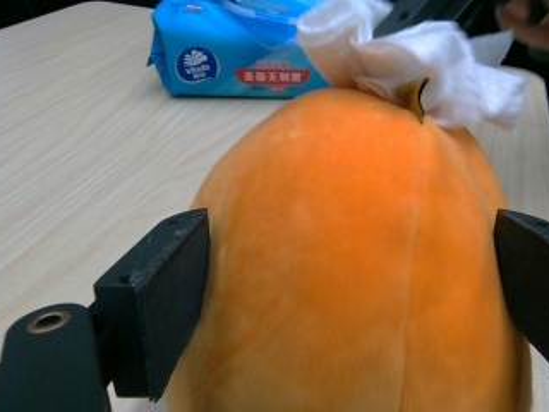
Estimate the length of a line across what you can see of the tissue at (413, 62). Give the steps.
Actual span: about 7.1 cm
Edges: (297, 33), (521, 90)
Span in pixels = sqrt((521 - 297)^2 + (90 - 33)^2) = 231 px
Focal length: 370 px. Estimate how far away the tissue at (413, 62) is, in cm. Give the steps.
Depth = focal length * actual span / span in pixels = 370 * 7.1 / 231 = 11.4 cm
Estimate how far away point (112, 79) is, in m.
0.348
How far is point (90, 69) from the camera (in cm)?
36.2
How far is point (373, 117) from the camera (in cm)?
8.7
